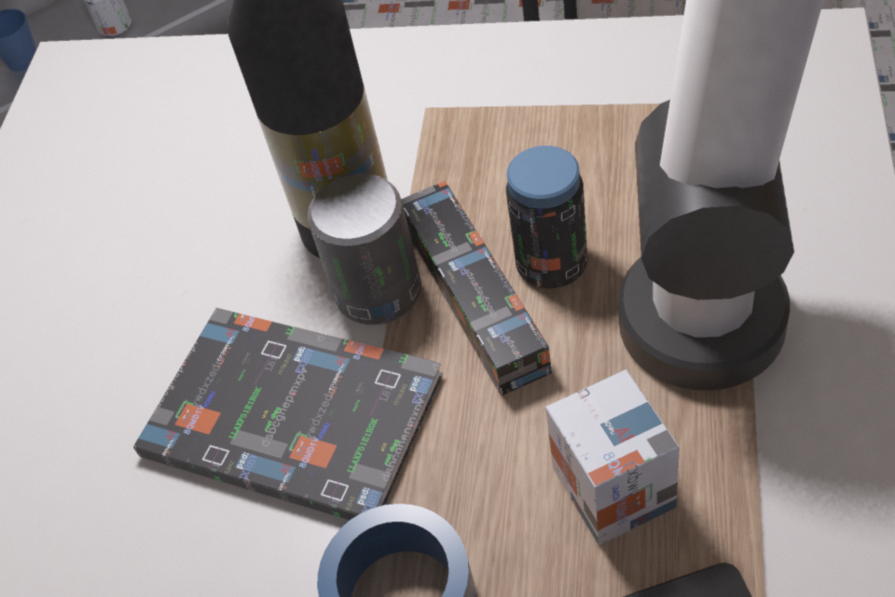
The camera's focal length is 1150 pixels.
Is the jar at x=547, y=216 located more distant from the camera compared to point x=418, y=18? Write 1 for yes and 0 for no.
0
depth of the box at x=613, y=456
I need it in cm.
That's 75.2 cm.
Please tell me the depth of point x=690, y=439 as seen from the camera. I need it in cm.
85.1 cm.
